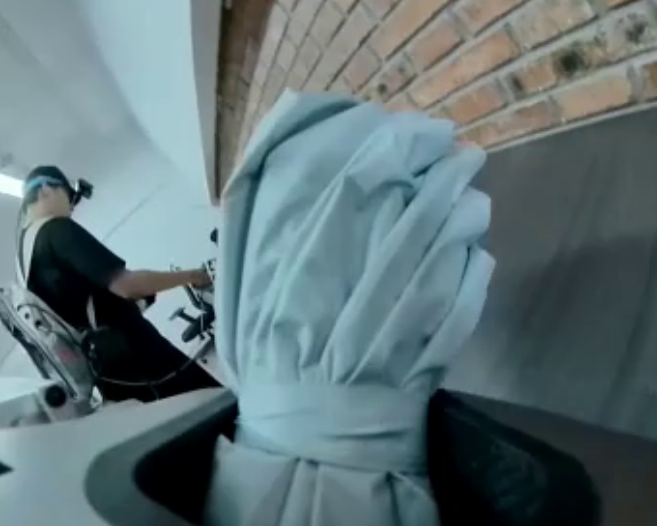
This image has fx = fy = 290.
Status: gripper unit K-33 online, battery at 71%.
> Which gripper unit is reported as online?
K-33
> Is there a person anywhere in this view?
Yes, there is a person on the left side.
> Depth estimate for the point at <149, 60>, please. In metres, please.
1.056 m
> Camera-wise, the point at <107, 196> or the fabric at <348, 285>, which is closer?
the fabric at <348, 285>
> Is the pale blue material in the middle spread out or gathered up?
Gathered up
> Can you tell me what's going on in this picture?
A bundle of pale blue material fills the middle of the view, with a person in dark clothes holding some equipment on the left and a brick surface behind.
